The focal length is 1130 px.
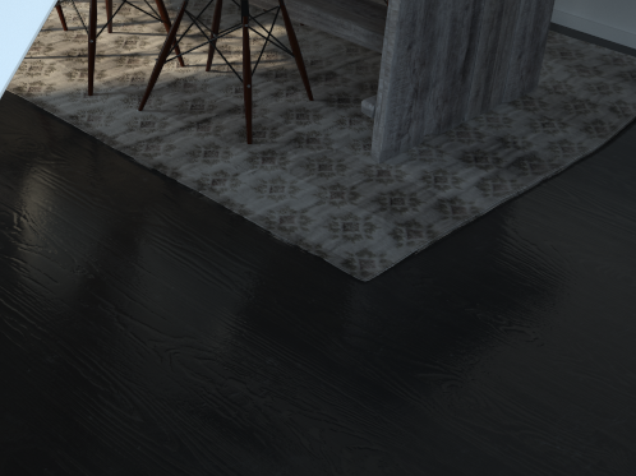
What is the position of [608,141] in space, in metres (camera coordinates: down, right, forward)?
(-0.30, 0.88, 3.52)

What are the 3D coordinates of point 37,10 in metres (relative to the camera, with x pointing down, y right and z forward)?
(-0.06, -0.07, 0.29)

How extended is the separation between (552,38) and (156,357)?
7.98 feet

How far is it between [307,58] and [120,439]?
6.70 ft

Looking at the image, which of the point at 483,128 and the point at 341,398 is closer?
the point at 341,398

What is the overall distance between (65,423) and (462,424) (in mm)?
789

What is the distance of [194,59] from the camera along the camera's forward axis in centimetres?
381

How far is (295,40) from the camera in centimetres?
346

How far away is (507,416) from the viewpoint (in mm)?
2342

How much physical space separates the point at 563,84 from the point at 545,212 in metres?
0.91

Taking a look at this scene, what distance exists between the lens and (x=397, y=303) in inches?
105

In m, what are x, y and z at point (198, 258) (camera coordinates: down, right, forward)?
(0.05, -0.29, 2.75)

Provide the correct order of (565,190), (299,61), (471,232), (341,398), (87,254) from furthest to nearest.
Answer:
(299,61) > (565,190) > (471,232) > (87,254) > (341,398)

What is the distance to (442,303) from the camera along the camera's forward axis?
2.68 m

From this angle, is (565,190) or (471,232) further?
(565,190)

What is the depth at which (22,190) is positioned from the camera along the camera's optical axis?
2.95 metres

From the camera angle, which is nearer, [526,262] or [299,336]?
[299,336]

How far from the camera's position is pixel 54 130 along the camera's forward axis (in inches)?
129

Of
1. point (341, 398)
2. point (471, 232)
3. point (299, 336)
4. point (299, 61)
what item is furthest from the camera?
point (299, 61)

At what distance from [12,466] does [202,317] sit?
2.00ft

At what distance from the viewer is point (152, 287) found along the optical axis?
262 centimetres

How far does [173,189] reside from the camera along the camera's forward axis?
3031mm

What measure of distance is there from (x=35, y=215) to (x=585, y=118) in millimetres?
1771
